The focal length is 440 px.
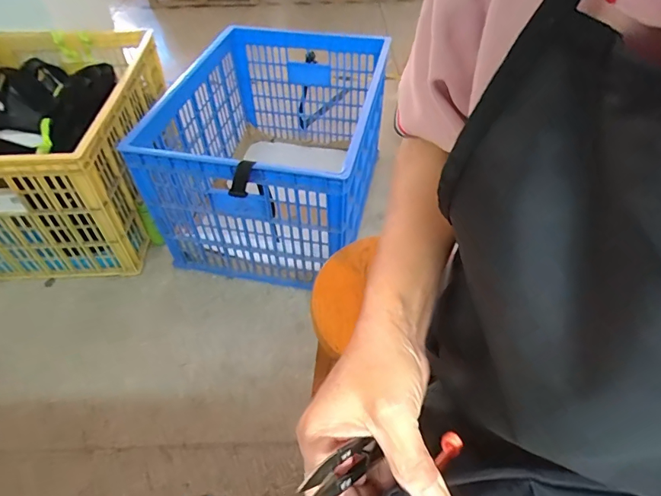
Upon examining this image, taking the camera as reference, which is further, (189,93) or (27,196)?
(189,93)

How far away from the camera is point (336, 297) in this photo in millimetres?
708

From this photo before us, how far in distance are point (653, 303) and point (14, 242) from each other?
1.881 m

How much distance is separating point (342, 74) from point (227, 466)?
1501mm

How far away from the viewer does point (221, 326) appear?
1.452 m

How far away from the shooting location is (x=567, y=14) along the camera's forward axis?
0.491 feet

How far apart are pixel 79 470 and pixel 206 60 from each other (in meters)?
1.382

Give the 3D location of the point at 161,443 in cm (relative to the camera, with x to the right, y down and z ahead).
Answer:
(-45.4, 52.6, 118.2)

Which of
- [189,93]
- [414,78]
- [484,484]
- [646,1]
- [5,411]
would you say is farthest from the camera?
[189,93]

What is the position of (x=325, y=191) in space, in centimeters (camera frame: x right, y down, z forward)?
(-1.3, -14.8, 114.5)

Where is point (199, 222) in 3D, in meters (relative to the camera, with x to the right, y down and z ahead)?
(-0.436, -0.085, 1.464)

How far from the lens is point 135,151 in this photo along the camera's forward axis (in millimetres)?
1253

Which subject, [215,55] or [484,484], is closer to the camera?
[484,484]

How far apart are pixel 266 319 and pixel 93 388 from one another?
0.546 metres

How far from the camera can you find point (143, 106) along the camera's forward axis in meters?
1.828

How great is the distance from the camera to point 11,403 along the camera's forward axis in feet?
4.308

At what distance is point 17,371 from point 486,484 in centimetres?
160.5

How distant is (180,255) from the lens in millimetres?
1593

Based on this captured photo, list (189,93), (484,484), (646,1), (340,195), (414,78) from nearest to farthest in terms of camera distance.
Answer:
1. (646,1)
2. (484,484)
3. (414,78)
4. (340,195)
5. (189,93)

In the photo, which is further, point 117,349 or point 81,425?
point 117,349

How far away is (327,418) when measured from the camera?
0.709 feet

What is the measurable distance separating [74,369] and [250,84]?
1345 mm

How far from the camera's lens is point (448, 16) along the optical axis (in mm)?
224
